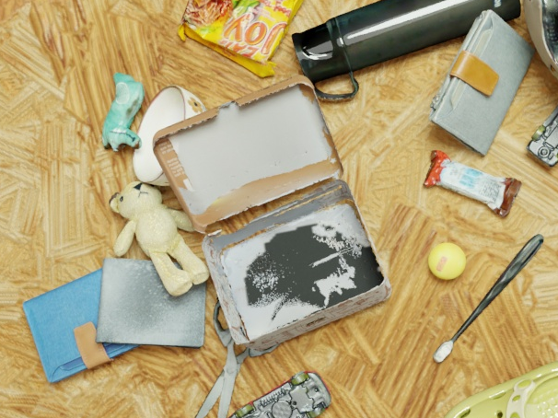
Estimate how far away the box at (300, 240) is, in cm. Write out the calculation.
Edge pixels: (224, 103), (317, 328)
True span ≈ 26.1 cm
Apparent span = √((317 − 224)² + (328 − 103)²) = 243 px
Focal length ≈ 840 px
Depth = focal length × true span / apparent span = 840 × 26.1 / 243 = 90.2 cm
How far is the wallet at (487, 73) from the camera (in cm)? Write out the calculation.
Edge pixels: (511, 26), (453, 137)
True span ≈ 13.3 cm
Apparent span = √((511 − 453)² + (137 − 26)²) = 125 px
Depth = focal length × true span / apparent span = 840 × 13.3 / 125 = 89.4 cm
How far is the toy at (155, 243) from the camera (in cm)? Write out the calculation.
Edge pixels: (111, 196), (204, 282)
True span ≈ 14.2 cm
Apparent span = √((204 − 111)² + (282 − 196)²) = 127 px
Depth = focal length × true span / apparent span = 840 × 14.2 / 127 = 93.9 cm
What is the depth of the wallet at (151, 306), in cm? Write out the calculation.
Edge pixels: (99, 303), (205, 303)
True span ≈ 12.0 cm
Apparent span = 205 − 99 = 106 px
Depth = focal length × true span / apparent span = 840 × 12.0 / 106 = 95.1 cm
